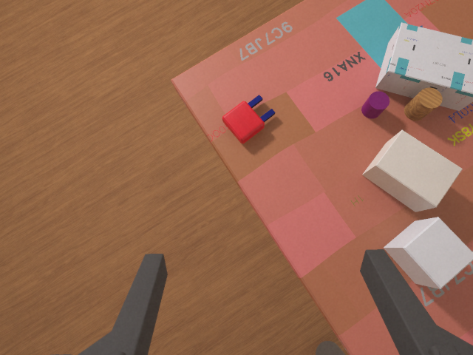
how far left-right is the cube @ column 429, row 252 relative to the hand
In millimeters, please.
The lateral move that lines the hand up with the cube @ column 429, row 252 is 153 mm right.
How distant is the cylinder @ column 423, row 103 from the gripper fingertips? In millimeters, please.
Distance from the claw tips to the cylinder @ column 423, row 103 is estimated at 270 mm.
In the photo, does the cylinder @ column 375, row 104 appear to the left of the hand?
no
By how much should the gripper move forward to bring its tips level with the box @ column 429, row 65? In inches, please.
To be level with the box @ column 429, row 65, the gripper must still advance 9.0 in.
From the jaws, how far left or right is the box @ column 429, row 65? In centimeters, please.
The arm's lateral step to align the jaws with the box @ column 429, row 65 is 18.6 cm right.
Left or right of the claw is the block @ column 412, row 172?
The block @ column 412, row 172 lies to the gripper's right.
